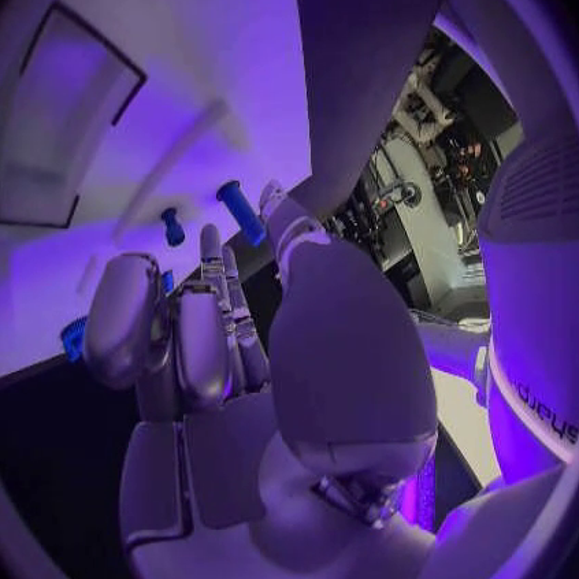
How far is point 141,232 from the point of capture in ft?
0.35

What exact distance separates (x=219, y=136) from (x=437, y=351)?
0.53 meters

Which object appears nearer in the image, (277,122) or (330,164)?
(277,122)

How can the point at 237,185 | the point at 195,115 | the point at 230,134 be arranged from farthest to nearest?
1. the point at 237,185
2. the point at 230,134
3. the point at 195,115

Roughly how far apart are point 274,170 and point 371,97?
12.5cm

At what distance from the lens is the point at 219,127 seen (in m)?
0.09

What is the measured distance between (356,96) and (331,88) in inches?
1.67

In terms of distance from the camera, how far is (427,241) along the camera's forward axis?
7.800 feet

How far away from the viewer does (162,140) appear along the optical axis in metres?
0.07

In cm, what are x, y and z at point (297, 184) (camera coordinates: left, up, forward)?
(-1.2, 11.2, 22.9)

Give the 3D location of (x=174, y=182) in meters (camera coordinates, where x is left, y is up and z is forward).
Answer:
(0.072, 0.054, 0.094)

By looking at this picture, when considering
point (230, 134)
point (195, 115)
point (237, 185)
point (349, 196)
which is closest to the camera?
point (195, 115)

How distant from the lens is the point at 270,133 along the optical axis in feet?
0.39

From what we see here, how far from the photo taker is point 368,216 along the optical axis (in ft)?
1.89

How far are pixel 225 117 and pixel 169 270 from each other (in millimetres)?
164

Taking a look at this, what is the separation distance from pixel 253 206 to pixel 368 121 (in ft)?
0.56

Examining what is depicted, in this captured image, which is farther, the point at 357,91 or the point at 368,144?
the point at 368,144

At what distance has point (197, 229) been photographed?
0.529 feet

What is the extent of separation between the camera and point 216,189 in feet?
0.43

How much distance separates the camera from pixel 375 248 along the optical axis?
1.891 feet

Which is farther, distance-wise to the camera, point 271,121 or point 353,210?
point 353,210

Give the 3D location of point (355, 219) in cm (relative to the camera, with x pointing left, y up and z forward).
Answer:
(-21.9, 18.3, 57.0)

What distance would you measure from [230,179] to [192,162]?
43 millimetres
